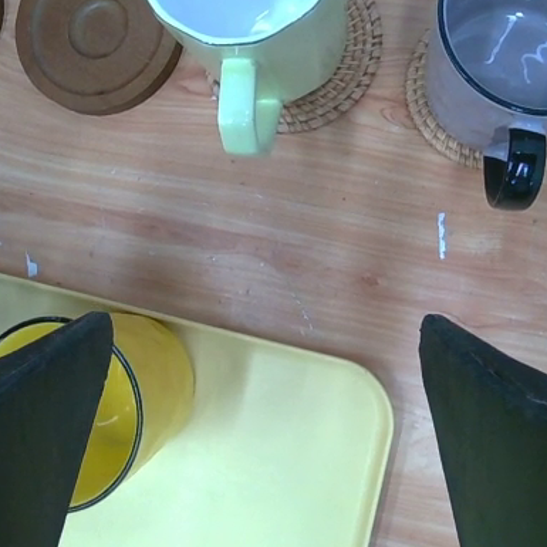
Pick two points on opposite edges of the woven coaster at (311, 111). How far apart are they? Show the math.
Physical size ≈ 8.5 cm
Edge pixels: (310, 130), (374, 0)
Size in the image = √((374 − 310)² + (130 − 0)²) = 145 px
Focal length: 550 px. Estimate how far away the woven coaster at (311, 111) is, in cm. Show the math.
Depth = focal length × physical size / size in the image = 550 × 8.5 / 145 = 32.2 cm
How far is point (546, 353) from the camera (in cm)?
30.0
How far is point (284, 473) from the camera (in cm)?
31.5
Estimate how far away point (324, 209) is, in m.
0.32
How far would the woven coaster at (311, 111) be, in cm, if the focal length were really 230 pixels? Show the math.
Depth = focal length × physical size / size in the image = 230 × 8.5 / 145 = 13.5 cm
